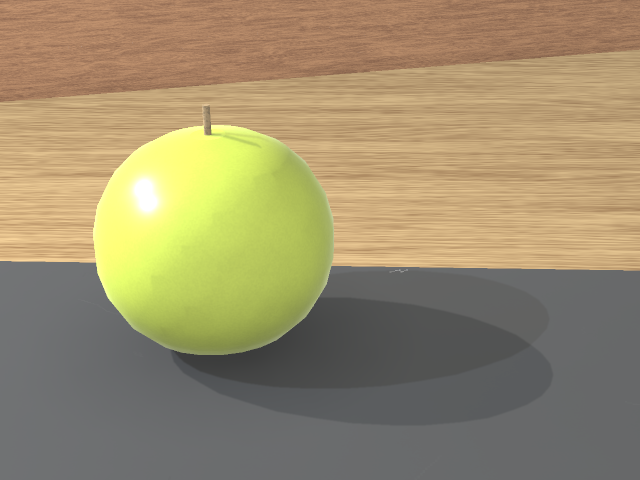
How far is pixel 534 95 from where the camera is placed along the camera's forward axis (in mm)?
3457

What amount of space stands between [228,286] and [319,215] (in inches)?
1.62

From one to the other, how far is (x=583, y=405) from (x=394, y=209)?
2306 millimetres

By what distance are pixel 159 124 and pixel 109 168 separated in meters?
0.363

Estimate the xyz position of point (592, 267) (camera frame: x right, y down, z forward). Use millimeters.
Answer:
(547, 55, 2360)

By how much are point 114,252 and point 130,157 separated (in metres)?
0.035

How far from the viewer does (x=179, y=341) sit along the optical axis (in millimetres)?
383

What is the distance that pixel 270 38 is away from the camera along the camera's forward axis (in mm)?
3638

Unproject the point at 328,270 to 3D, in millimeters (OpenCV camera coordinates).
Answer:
(3, 10, 398)

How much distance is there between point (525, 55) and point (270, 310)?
357.4 centimetres

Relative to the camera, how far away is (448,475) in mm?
338

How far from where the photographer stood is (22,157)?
3.074 meters

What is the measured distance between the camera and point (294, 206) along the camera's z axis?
377 millimetres

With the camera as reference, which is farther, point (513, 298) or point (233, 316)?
point (513, 298)

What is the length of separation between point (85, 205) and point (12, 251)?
0.915ft

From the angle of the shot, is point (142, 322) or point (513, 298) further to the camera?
point (513, 298)

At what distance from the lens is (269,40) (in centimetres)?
364.0

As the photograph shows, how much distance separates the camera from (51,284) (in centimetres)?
46.4

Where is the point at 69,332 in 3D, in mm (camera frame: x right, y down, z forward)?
(-91, 34, 426)

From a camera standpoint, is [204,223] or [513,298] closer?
[204,223]

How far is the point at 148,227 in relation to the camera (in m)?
0.368
